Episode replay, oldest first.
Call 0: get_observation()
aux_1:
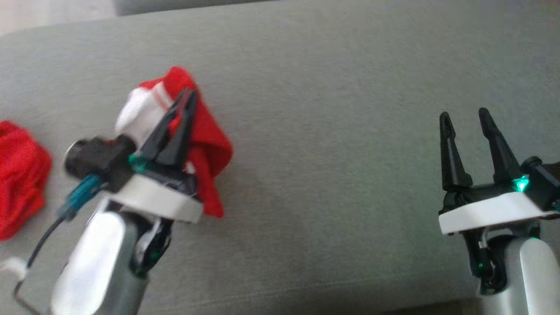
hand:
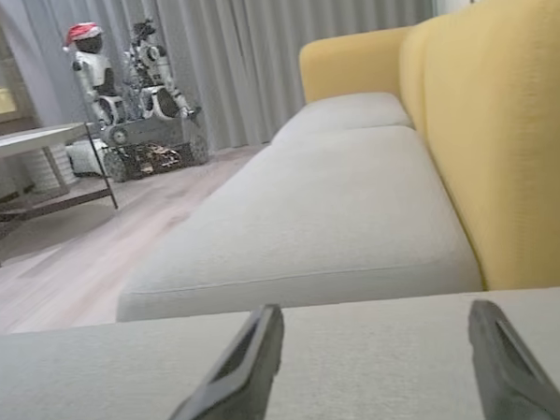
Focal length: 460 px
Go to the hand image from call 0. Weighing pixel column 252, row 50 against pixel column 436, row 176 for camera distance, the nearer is pixel column 436, row 176.
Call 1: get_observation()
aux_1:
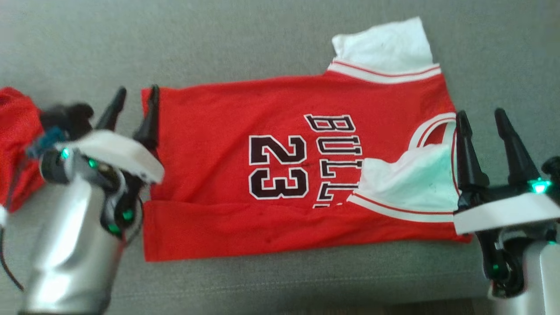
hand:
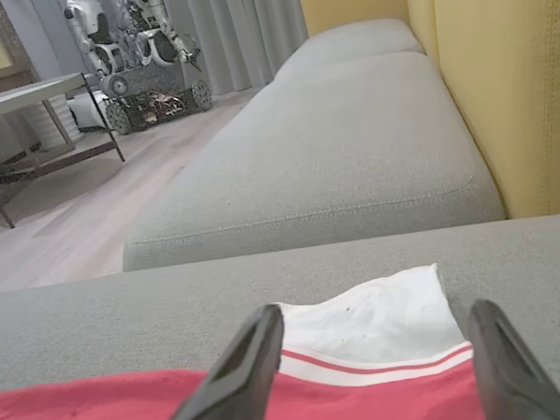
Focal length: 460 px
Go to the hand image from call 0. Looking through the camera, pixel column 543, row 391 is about 0.07 metres away.
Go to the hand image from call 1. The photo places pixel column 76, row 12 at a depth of 3.60 metres.
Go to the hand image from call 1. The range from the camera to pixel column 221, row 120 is 3.07 metres.
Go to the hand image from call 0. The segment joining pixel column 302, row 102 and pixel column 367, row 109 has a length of 1.83 metres.
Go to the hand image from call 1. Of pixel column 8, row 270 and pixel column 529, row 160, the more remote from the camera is pixel column 8, row 270.
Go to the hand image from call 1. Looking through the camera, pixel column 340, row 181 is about 0.65 metres away.
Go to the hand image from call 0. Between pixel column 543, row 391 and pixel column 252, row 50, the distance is 3.95 metres.
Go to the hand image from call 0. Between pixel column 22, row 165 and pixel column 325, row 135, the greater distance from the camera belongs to pixel column 22, row 165.
